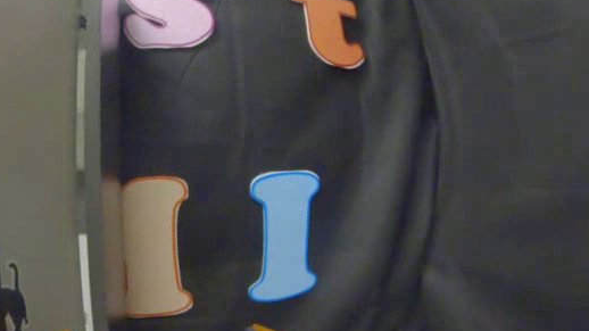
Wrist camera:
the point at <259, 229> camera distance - 74 cm
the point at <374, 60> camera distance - 87 cm
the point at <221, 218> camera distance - 70 cm
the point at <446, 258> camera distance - 85 cm
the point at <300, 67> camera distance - 79 cm
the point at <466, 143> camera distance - 84 cm
